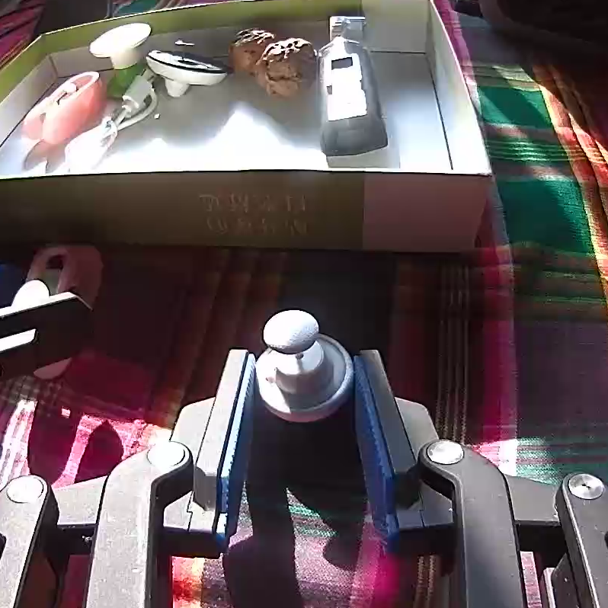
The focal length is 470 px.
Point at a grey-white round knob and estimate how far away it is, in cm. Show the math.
Position in the image: (291, 332)
Edge pixels: (263, 332), (318, 332)
Span in the image = 318 - 263 = 55 px
Actual span ≈ 1.3 cm
Depth = focal length × actual span / span in the image = 470 × 1.3 / 55 = 11.1 cm
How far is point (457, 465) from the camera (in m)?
0.075
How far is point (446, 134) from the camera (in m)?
0.193
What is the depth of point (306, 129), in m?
0.205
